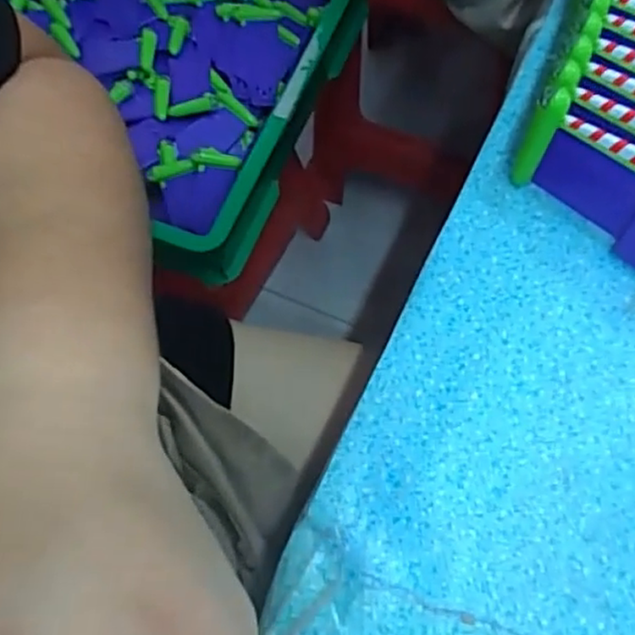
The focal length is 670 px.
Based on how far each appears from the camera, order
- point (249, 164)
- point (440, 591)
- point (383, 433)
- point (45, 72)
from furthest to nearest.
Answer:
point (249, 164), point (45, 72), point (383, 433), point (440, 591)

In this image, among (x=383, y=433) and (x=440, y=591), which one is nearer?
(x=440, y=591)

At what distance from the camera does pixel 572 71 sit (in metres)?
0.247

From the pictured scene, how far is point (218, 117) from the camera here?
0.622 m

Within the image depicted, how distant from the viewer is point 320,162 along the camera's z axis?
1.110 metres

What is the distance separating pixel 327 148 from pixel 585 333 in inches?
34.41

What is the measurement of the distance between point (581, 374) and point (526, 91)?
0.136 meters

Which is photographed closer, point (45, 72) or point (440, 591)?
point (440, 591)

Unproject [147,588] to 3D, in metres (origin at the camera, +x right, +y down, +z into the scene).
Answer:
(-0.034, 0.057, 0.146)

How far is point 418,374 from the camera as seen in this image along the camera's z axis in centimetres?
25.1

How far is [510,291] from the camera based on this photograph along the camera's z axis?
0.260m

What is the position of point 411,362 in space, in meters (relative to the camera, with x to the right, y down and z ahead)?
(0.038, 0.018, 0.254)

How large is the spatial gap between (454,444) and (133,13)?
583 millimetres

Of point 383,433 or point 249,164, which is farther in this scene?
point 249,164

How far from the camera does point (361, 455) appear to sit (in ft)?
0.794

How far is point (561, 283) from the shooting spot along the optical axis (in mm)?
258

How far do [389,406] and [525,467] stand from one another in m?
0.055

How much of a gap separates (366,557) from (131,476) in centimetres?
9.6

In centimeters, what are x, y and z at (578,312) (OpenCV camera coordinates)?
(10.4, -0.2, 25.2)

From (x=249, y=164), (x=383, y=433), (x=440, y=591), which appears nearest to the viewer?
(x=440, y=591)

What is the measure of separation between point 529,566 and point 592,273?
4.64 inches

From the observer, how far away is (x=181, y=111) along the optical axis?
0.613m

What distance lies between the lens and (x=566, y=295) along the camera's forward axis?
0.839 feet
